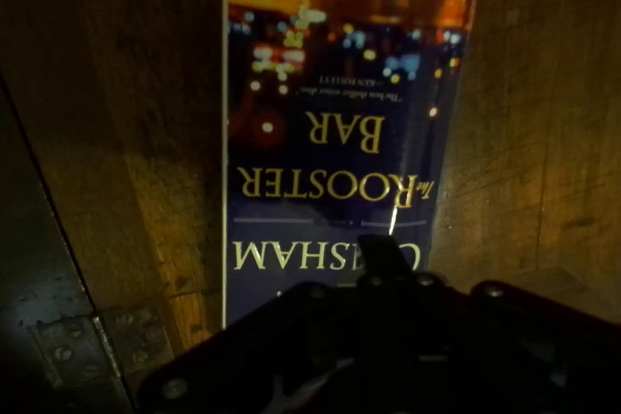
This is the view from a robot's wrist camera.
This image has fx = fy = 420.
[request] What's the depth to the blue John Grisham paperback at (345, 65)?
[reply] 6.8 inches from the camera.
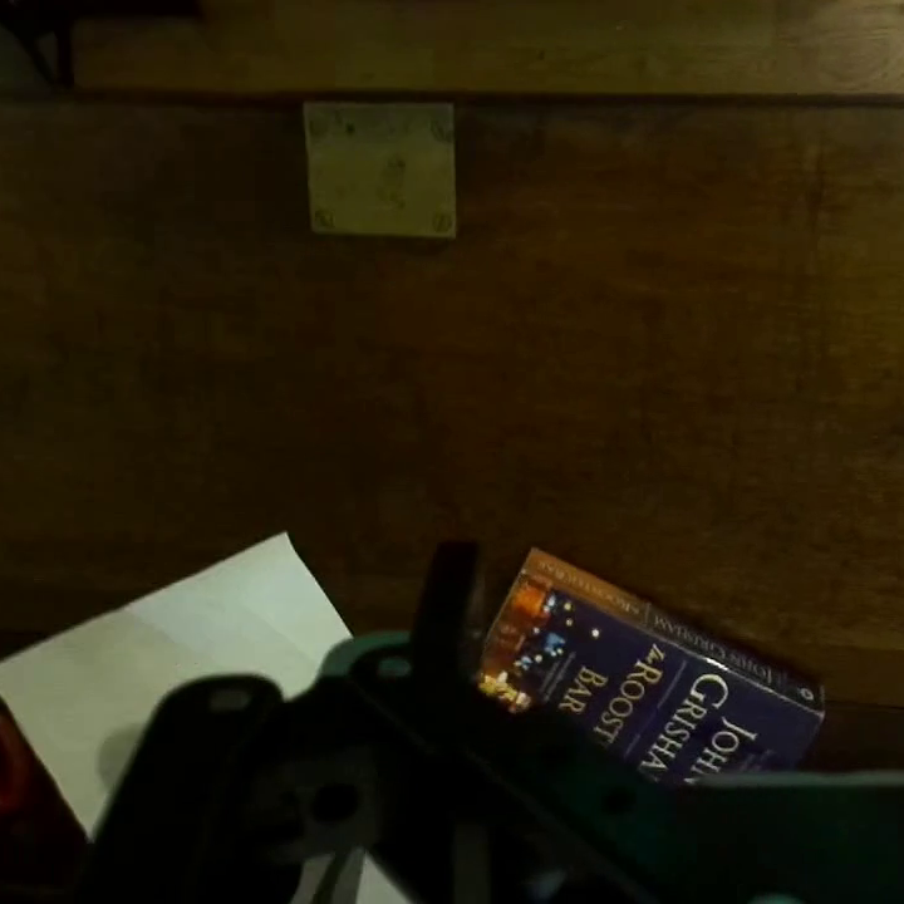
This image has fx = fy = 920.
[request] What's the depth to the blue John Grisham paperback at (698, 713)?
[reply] 20.6 inches from the camera.
